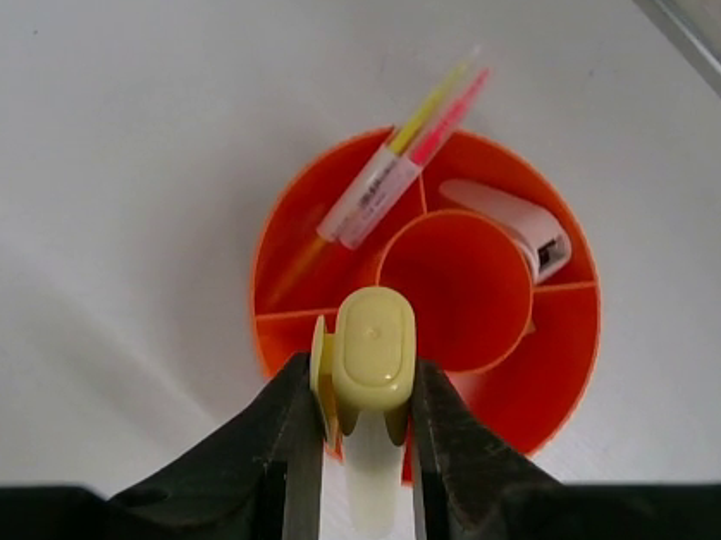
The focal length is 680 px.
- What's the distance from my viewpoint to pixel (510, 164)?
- In this image, the depth of pixel (510, 164) is roughly 291 mm.
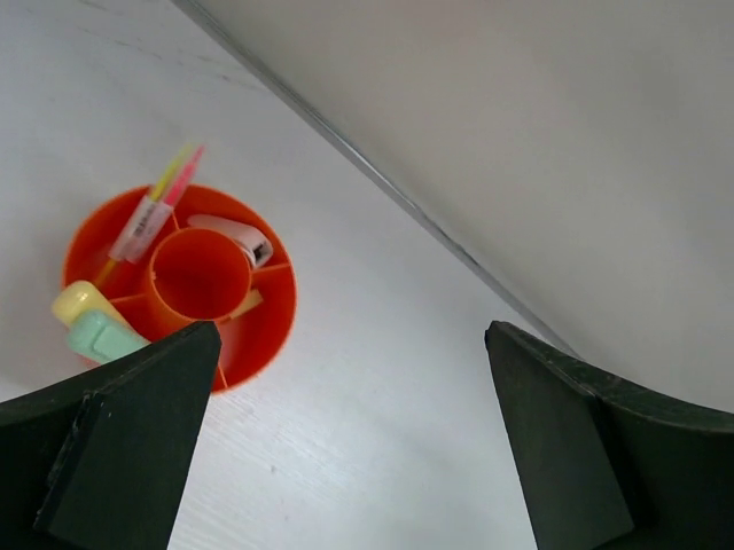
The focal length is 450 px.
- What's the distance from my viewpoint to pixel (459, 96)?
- In this image, the depth of pixel (459, 96) is roughly 455 mm.
